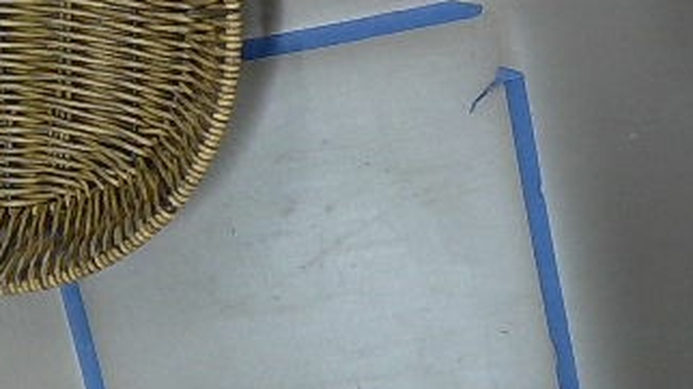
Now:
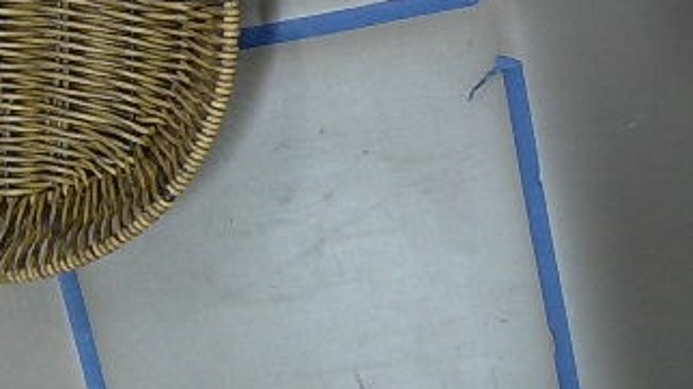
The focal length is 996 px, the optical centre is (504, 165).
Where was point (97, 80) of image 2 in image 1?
[99, 91]
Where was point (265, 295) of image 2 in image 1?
[267, 306]
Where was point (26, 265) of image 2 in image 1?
[28, 276]
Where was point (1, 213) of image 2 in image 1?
[3, 225]
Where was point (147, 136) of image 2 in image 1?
[149, 147]
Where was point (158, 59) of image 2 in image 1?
[159, 70]
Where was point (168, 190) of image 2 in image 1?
[170, 201]
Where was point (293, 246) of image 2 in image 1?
[295, 257]
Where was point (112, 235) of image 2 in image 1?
[114, 246]
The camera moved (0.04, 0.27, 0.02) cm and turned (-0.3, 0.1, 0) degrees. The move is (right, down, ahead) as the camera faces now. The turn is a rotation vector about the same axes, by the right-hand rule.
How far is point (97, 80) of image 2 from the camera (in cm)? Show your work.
Match in image 1: (99, 91)
Lens distortion: small
With the camera's turn undone = (99, 91) rotated by (0.3, -0.1, 0) degrees = (97, 86)
Shift in y = 86 − 80 = 6 px, too small to triangulate
Depth ≈ 46.7 cm
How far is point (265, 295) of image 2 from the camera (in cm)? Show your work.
Match in image 1: (267, 306)
Lens distortion: small
With the camera's turn undone = (267, 306) rotated by (0.3, -0.1, 0) degrees = (265, 301)
Shift in y = 301 − 295 = 6 px, too small to triangulate
Depth ≈ 48.7 cm
